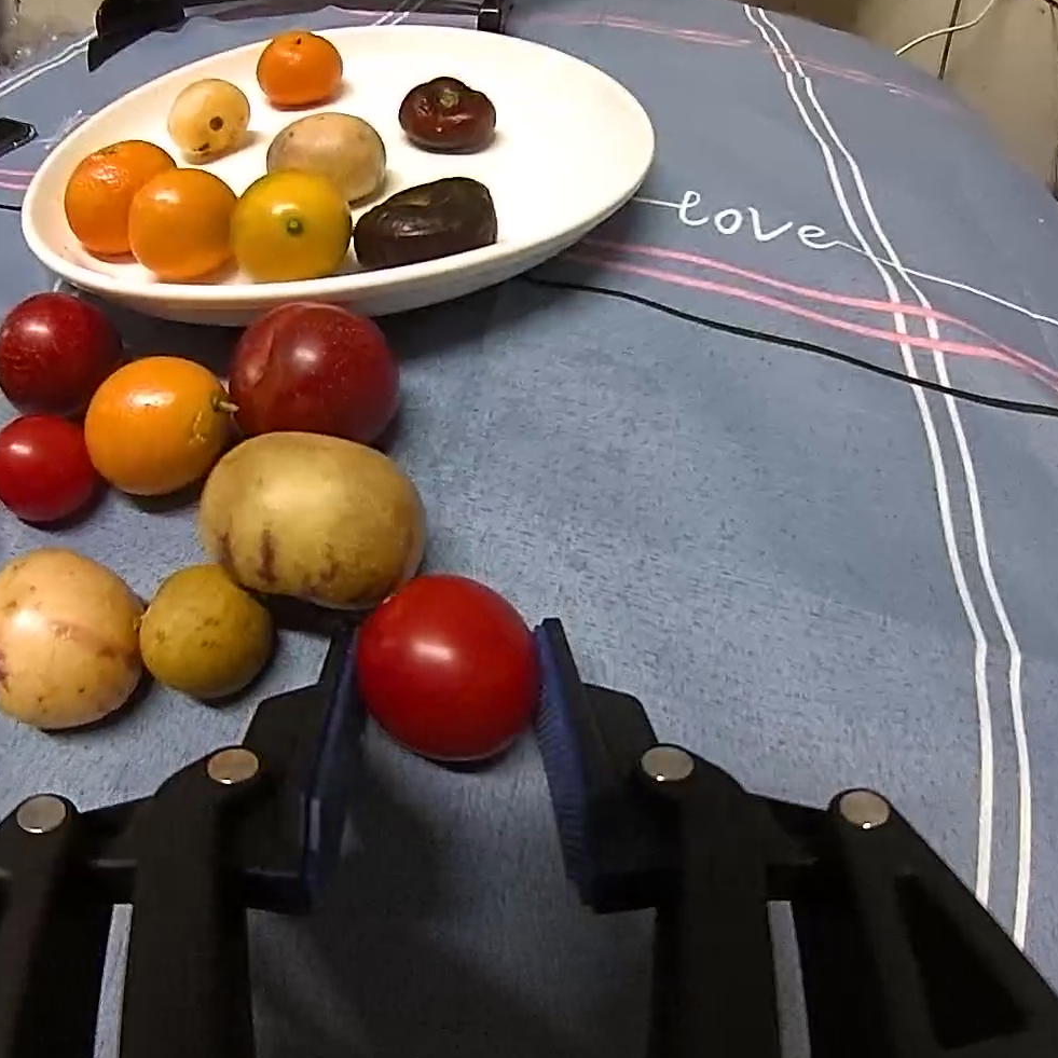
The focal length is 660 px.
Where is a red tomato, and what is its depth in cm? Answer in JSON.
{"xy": [447, 667], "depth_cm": 10.0}
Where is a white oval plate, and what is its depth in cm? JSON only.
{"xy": [571, 93], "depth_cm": 26.6}
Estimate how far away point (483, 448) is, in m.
0.167
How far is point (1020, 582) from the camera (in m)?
0.134
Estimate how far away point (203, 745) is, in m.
0.120
